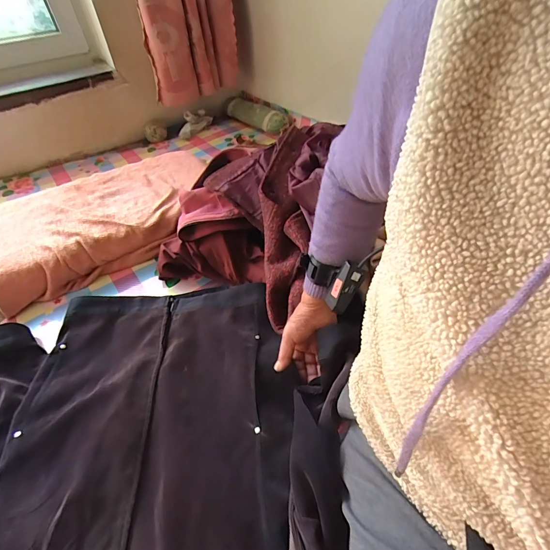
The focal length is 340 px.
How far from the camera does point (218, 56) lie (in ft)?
3.89

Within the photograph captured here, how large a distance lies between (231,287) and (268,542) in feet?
1.40

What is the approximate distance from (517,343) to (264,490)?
0.38 meters

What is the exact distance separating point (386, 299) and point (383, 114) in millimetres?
135

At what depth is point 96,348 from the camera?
63.2 centimetres

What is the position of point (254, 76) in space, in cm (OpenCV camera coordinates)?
(-8.3, -80.5, 135.5)

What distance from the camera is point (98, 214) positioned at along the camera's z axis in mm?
806

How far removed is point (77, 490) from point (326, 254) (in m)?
0.45

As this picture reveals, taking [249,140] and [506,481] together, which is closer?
[506,481]

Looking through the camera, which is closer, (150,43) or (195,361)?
(195,361)

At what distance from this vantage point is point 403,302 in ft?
0.82

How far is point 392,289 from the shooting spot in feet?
0.86

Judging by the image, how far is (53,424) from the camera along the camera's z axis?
50.4 centimetres

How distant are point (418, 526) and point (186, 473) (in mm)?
297

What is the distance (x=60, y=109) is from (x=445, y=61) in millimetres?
1312

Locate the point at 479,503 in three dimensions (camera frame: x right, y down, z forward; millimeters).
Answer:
(131, 146, 216)

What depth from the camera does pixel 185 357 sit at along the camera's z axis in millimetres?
603

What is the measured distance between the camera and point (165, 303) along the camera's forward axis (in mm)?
707

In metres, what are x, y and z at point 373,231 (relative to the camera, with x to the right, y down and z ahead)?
(0.130, -0.057, 0.442)

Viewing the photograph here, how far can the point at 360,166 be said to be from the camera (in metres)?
0.30

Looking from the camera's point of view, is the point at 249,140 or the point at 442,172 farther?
the point at 249,140

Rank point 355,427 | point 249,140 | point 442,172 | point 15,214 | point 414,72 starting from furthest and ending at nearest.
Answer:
1. point 249,140
2. point 15,214
3. point 355,427
4. point 414,72
5. point 442,172

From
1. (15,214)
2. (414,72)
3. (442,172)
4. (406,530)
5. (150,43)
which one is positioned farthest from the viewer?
(150,43)
